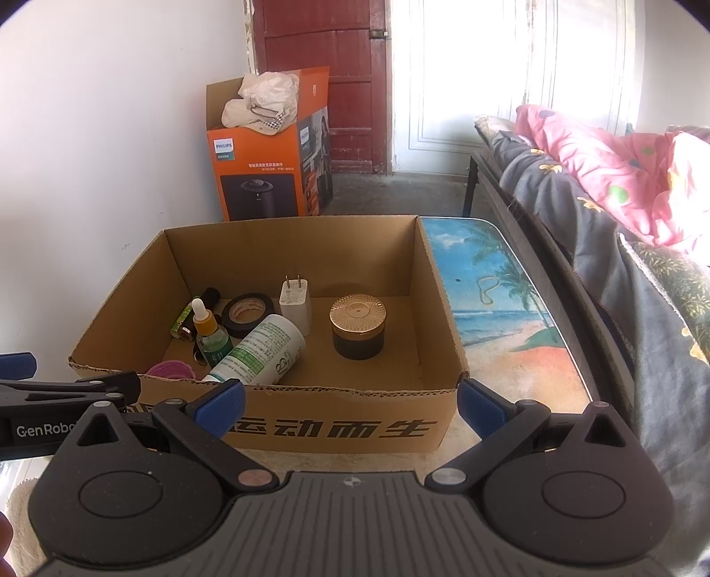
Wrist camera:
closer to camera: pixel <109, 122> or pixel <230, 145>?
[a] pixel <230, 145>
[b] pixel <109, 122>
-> b
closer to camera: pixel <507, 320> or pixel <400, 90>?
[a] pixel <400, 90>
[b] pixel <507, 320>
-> b
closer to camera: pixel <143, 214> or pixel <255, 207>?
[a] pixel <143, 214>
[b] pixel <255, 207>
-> a
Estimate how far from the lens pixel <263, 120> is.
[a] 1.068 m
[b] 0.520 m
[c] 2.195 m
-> a
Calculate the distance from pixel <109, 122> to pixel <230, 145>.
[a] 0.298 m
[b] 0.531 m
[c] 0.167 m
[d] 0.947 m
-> b
